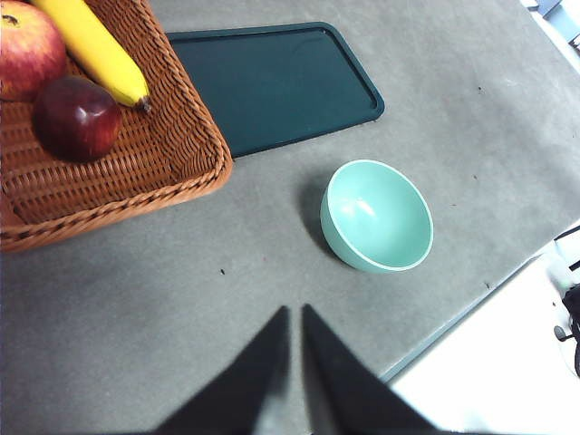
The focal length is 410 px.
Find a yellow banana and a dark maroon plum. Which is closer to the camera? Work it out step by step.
Yellow banana: pixel (95, 46), depth ≈ 35.8 cm
Dark maroon plum: pixel (77, 117), depth ≈ 30.4 cm
Comparison: 30.4 < 35.8
Closer to the camera: dark maroon plum
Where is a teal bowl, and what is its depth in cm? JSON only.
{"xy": [377, 215], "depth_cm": 46.1}
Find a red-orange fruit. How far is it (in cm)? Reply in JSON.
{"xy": [28, 46], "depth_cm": 30.6}
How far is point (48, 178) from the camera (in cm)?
33.2
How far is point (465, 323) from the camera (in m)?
0.454
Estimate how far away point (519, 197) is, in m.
0.598
